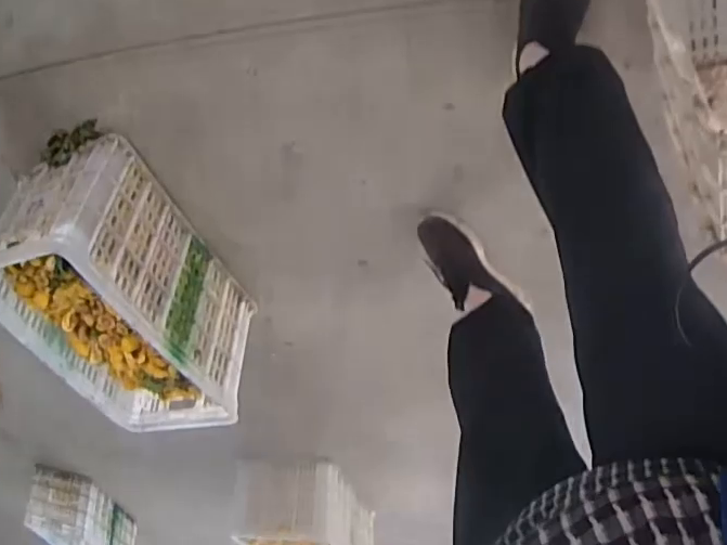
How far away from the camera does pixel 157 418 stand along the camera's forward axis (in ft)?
4.69

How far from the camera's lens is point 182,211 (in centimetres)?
128.6

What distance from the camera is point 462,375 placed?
944 mm

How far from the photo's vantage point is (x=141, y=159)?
117.5 cm

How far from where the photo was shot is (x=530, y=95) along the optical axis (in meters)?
0.79

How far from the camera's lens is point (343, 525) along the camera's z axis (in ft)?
6.67

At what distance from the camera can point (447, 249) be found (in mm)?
1194

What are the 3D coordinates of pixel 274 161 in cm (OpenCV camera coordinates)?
(-15.9, -18.3, 114.9)

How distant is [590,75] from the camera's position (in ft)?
2.44

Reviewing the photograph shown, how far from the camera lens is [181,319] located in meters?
1.23

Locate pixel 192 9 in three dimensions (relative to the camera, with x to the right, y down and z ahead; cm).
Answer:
(-28.2, -36.8, 93.9)

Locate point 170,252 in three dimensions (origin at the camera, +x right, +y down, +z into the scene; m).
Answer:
(-0.369, -0.024, 1.228)
